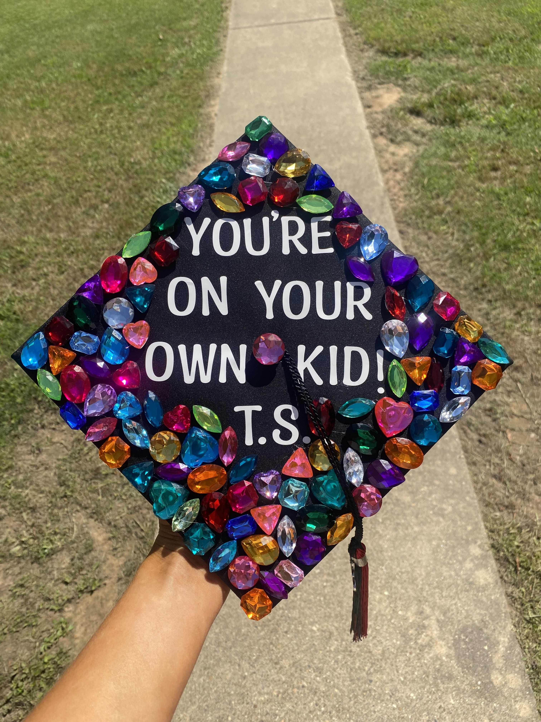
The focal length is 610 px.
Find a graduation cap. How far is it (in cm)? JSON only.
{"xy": [262, 365], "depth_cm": 42.0}
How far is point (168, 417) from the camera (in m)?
0.41
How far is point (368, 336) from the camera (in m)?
0.42
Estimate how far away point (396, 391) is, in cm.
41.3
